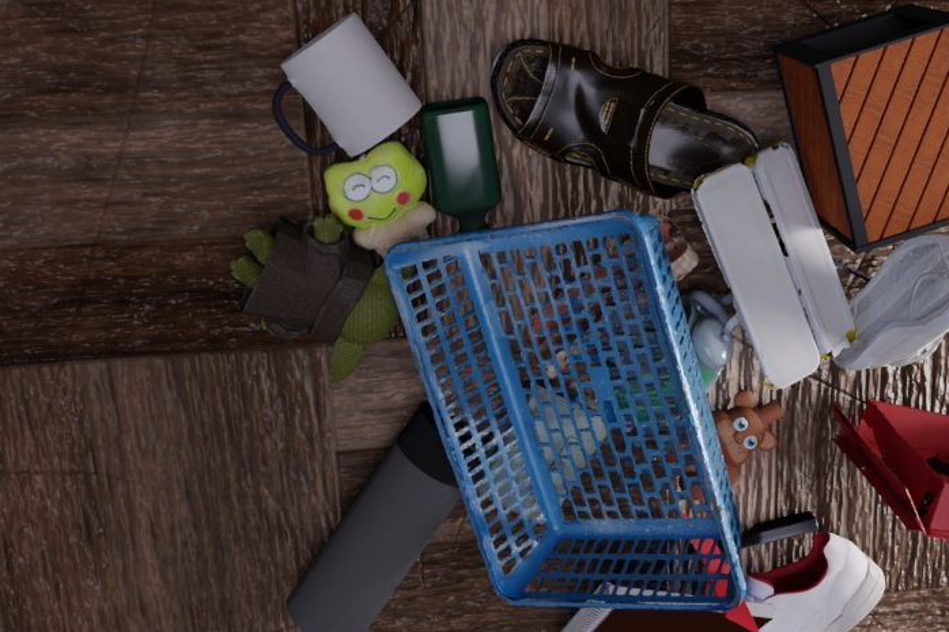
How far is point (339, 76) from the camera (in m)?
1.03
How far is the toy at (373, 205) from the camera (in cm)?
113.3
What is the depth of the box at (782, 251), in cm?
114.7
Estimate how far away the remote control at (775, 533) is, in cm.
130.1
